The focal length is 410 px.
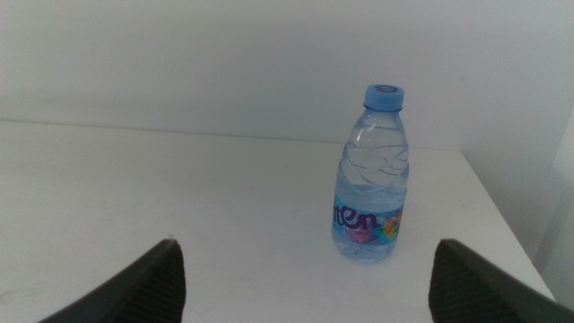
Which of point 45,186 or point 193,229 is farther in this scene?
point 45,186

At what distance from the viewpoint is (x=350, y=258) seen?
390 mm

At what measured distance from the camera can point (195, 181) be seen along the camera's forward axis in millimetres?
523

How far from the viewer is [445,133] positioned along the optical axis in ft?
2.058

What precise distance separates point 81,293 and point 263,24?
41.3 centimetres

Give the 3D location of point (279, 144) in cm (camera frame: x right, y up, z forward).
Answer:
(-1.3, 2.5, 64.1)

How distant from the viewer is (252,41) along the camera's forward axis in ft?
1.951

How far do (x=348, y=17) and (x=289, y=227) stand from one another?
310 mm

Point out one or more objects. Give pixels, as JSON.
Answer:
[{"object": "blue-capped water bottle", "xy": [372, 175]}]

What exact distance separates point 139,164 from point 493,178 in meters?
0.542

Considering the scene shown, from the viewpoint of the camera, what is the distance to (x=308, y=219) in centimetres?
45.2

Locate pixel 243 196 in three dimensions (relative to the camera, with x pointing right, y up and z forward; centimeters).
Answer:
(-5.4, -4.3, 49.4)

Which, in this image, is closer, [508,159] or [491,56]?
[491,56]

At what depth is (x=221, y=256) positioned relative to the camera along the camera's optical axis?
38.9 cm

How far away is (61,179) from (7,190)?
0.058 m

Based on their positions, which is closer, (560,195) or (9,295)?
(9,295)

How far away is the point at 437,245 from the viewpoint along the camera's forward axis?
42.0cm

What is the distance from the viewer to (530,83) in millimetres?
577
